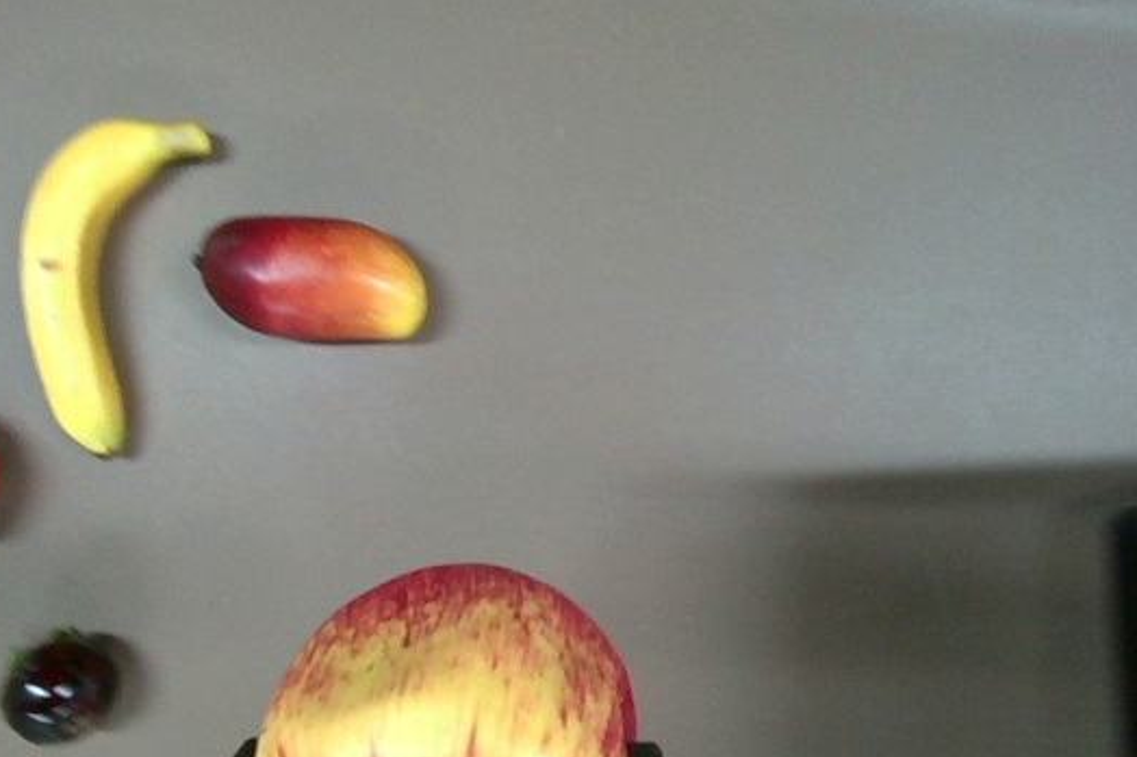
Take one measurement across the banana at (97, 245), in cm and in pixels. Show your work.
True size ~ 16.3 cm
Edge pixels: (50, 407), (135, 120)
Size in the image = sqrt((135 - 50)**2 + (407 - 120)**2) = 299 px
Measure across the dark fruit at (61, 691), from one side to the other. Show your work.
True size ~ 5.5 cm
Edge pixels: (38, 646), (82, 733)
Size in the image = sqrt((82 - 38)**2 + (733 - 646)**2) = 97 px
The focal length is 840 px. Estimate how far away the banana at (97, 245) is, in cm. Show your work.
Distance = focal length * true size / size in the image = 840 * 16.3 / 299 = 45.8 cm
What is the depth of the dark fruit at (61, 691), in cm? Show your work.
Distance = focal length * true size / size in the image = 840 * 5.5 / 97 = 47.6 cm
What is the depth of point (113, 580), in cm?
50.4
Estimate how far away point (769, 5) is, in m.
0.460
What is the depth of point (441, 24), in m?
0.465
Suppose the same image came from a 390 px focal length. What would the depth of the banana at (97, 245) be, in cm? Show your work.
Distance = focal length * true size / size in the image = 390 * 16.3 / 299 = 21.3 cm
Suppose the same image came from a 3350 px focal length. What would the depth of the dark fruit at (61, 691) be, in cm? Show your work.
Distance = focal length * true size / size in the image = 3350 * 5.5 / 97 = 189.9 cm
